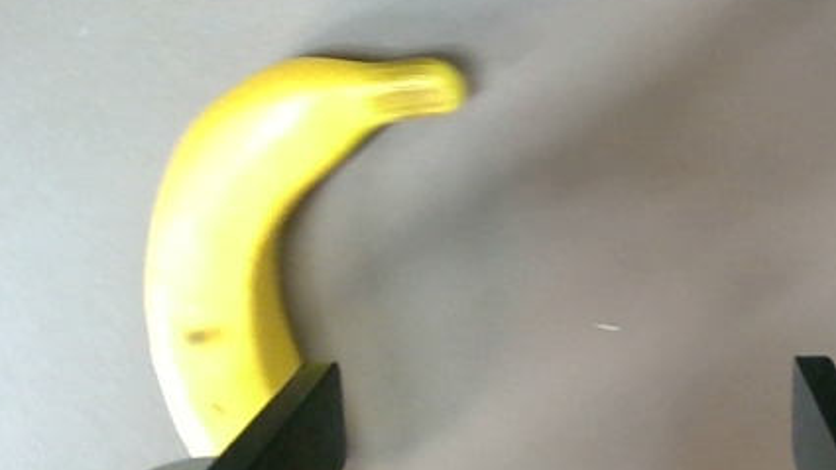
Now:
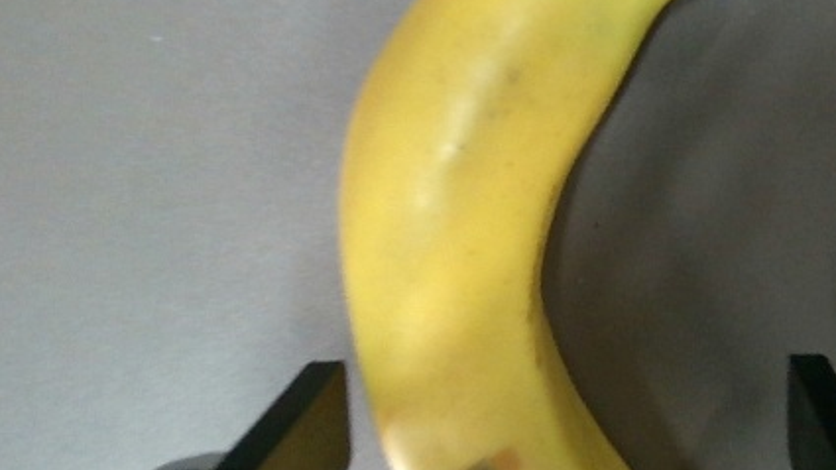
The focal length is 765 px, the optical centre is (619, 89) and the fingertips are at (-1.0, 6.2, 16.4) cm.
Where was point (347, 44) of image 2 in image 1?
[207, 74]
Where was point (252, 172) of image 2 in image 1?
[124, 123]
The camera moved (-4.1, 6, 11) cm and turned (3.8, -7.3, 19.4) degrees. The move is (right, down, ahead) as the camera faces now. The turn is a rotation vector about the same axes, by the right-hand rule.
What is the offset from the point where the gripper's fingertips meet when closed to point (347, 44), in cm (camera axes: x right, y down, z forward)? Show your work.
In image 1: (207, 74)
Lens distortion: small
With the camera's turn undone = (207, 74) rotated by (-3.8, 7.3, -19.4) degrees = (347, 238)
Shift in y = 238 - 44 = 194 px
Pixels from centre = 238 - 89 = 149 px
Depth = (focal length * move down - pixels from centre * move ahead) / shift = (765 * 6 - 149 * 11) / 194 = (4590 - 1639) / 194 = 2951 / 194 = 15.2 cm
Right of the camera = (x - centre x) * depth / focal length = (347 - 619) * 15.2 / 765 = -5.4 cm
Down from the camera = (y - centre y) * depth / focal length = (44 - 89) * 15.2 / 765 = -0.9 cm
Offset = (right, down, depth) - fingertips = (-5.4, -0.9, 15.2) - (-1.0, 6.2, 16.4) = (-4.4, -7.1, -1.2) cm
Would closing now pinch that exact spot? no
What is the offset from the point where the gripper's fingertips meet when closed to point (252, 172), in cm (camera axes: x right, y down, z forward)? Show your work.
In image 1: (124, 123)
Lens distortion: small
With the camera's turn undone = (124, 123) rotated by (-3.8, 7.3, -19.4) degrees = (290, 307)
Shift in y = 307 - 172 = 135 px
Pixels from centre = 307 - 89 = 218 px
Depth = (focal length * move down - pixels from centre * move ahead) / shift = (765 * 6 - 218 * 11) / 135 = (4590 - 2398) / 135 = 2192 / 135 = 16.2 cm
Right of the camera = (x - centre x) * depth / focal length = (252 - 619) * 16.2 / 765 = -7.8 cm
Down from the camera = (y - centre y) * depth / focal length = (172 - 89) * 16.2 / 765 = 1.8 cm
Offset = (right, down, depth) - fingertips = (-7.8, 1.8, 16.2) - (-1.0, 6.2, 16.4) = (-6.8, -4.4, -0.2) cm
Would closing now pinch that exact spot? no
